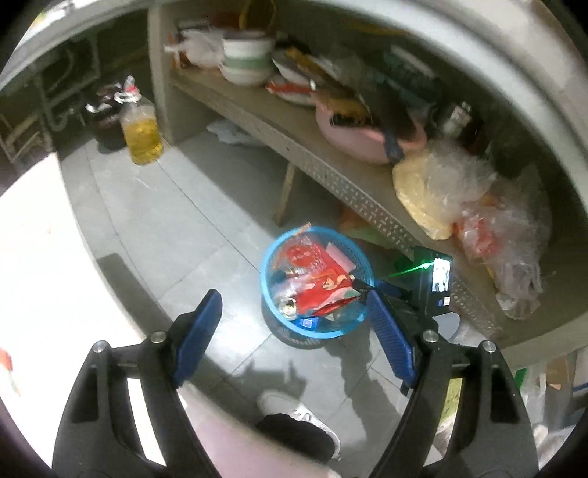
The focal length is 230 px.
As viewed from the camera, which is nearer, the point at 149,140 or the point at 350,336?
the point at 350,336

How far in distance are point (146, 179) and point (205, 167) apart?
0.263 metres

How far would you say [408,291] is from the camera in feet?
0.865

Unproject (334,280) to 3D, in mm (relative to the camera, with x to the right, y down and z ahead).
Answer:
(93, 108, 514)

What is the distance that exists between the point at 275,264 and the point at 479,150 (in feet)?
2.144

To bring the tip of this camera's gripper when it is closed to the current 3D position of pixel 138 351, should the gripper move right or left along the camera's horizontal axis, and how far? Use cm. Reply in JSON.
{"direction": "left", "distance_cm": 6.0}

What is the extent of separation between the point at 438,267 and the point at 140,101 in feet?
3.378

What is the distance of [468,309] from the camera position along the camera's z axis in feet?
1.218

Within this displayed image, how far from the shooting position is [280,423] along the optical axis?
34.0 cm

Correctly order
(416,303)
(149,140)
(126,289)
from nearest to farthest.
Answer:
(416,303), (126,289), (149,140)

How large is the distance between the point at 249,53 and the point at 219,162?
1.626 ft

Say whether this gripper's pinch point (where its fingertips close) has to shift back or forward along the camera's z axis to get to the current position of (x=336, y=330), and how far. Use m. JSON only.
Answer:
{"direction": "forward", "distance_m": 0.291}

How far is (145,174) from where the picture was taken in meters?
0.773

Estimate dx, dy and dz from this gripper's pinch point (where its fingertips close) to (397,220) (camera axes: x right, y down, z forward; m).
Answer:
(0.195, -0.061, 0.269)

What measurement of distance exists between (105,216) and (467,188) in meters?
1.112

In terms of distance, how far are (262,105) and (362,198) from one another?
13.81 inches

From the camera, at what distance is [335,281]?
51.3 centimetres

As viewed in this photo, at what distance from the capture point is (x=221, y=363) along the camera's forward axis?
51.7 cm

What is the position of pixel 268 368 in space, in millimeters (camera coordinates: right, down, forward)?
(-74, 369, 538)

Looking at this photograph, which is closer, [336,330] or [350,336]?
[336,330]

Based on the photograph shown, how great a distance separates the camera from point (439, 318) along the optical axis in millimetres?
226

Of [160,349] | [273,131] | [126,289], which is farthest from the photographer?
[126,289]

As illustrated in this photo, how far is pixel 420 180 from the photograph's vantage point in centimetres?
38.8

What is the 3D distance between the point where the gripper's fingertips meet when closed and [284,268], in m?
0.398

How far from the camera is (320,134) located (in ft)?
1.583

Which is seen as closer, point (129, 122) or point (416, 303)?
point (416, 303)

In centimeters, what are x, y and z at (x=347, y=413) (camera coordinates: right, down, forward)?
(15.4, 53.3, 50.0)
